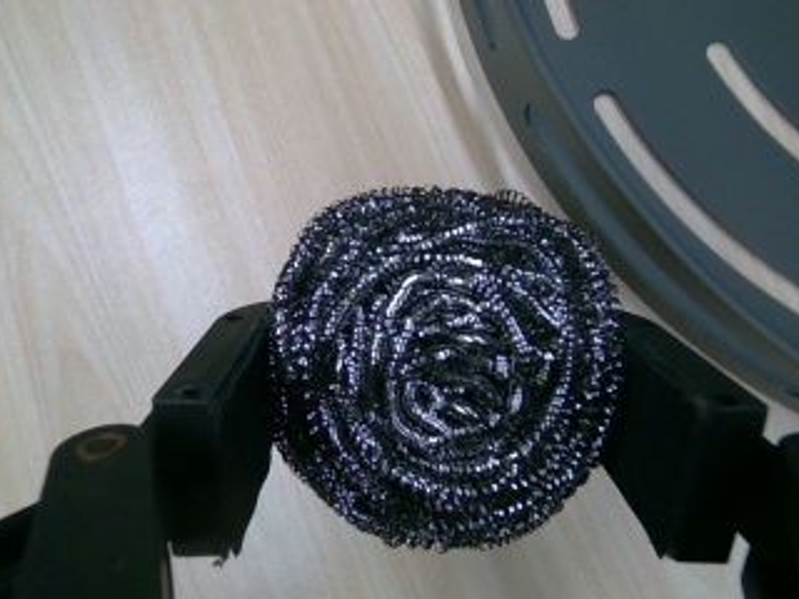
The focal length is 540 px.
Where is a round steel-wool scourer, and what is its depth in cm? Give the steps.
Position in the image: (445, 308)
Edge pixels: (446, 190), (446, 547)
Apparent size = 547 - 190 = 357 px
True size ≈ 5.3 cm
Distance = focal length * true size / apparent size = 540 * 5.3 / 357 = 8.0 cm
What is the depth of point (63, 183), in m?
0.185
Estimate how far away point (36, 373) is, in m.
0.182
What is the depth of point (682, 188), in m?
0.174
